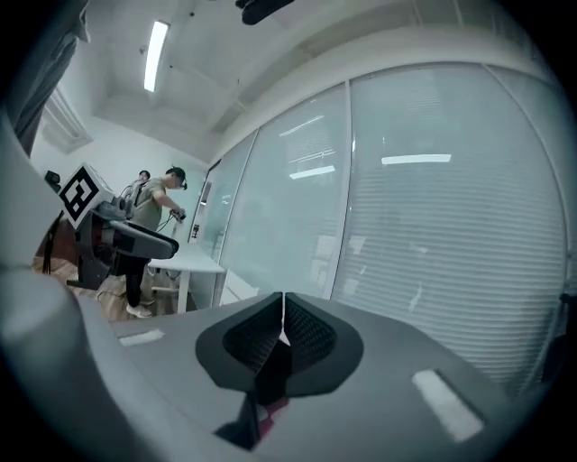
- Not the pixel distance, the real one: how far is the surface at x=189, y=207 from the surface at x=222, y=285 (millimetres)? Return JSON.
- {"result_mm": 2462}
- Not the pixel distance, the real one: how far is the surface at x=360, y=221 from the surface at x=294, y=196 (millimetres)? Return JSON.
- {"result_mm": 404}
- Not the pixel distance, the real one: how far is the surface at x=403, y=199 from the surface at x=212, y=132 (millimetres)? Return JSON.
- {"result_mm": 4090}
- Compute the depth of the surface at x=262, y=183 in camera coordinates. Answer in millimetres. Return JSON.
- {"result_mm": 1039}
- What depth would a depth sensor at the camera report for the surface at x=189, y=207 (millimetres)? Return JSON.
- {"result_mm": 2661}
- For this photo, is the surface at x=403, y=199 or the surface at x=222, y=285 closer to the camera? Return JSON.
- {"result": "surface at x=403, y=199"}
